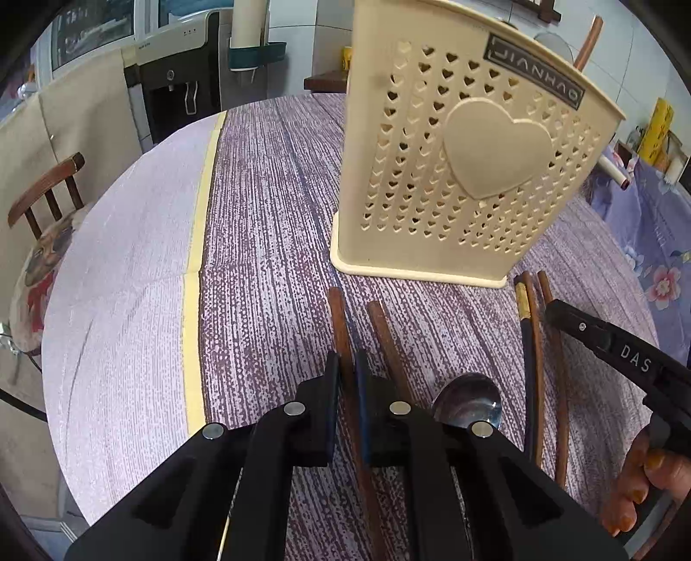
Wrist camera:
The camera sees the brown chopstick at pixel (339, 322) at a depth of fourteen centimetres.
In this image, the depth of the metal spoon at pixel (468, 401) is roughly ten centimetres.
Comparing the purple-and-white woven cloth at pixel (268, 241) and the utensil holder at pixel (457, 164), the more distant object is the purple-and-white woven cloth.
The camera is separated from the point at (462, 159) by ten centimetres.
The point at (159, 195) is at a depth of twenty centimetres.
The scene depth at the point at (424, 256) is fifteen centimetres.
The vector from the point at (397, 209) to the brown chopstick at pixel (339, 322) has a length of seven centimetres.
As the crow flies, the metal spoon at pixel (468, 401) to the purple-and-white woven cloth at pixel (268, 241) is sixteen centimetres.
